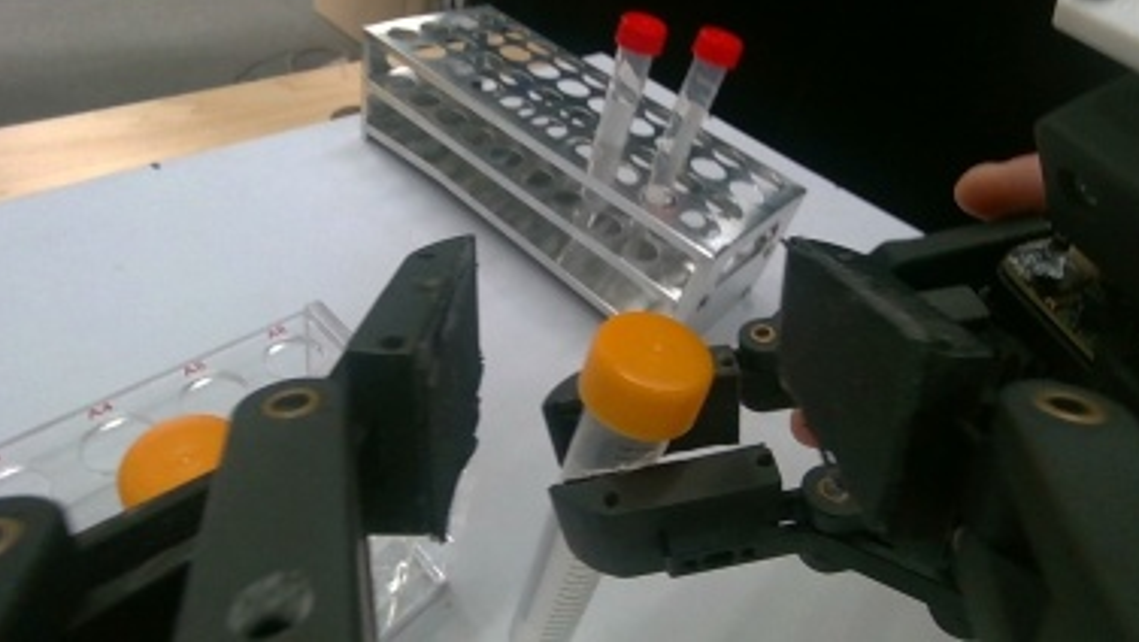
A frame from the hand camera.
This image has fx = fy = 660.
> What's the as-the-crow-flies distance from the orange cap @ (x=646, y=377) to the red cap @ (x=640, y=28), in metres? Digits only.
0.225
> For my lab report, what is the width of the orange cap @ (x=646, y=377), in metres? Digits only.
0.020
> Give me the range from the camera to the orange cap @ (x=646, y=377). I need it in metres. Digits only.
0.106
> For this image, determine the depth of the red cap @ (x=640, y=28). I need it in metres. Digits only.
0.291
